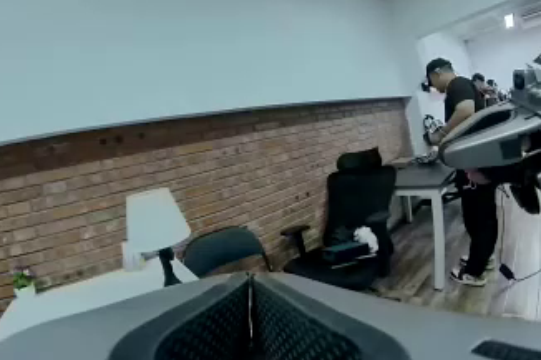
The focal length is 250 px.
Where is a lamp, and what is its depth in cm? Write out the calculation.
Location: (156, 224)
Endpoints: (133, 249), (187, 223)
Apparent size = √((187 − 133)² + (249 − 223)²) = 60 px
True size ≈ 18.9 cm
Distance = focal length × true size / apparent size = 250 × 18.9 / 60 = 78.8 cm
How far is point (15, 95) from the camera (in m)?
0.815
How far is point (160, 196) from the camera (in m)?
0.771
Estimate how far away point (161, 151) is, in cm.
125.9
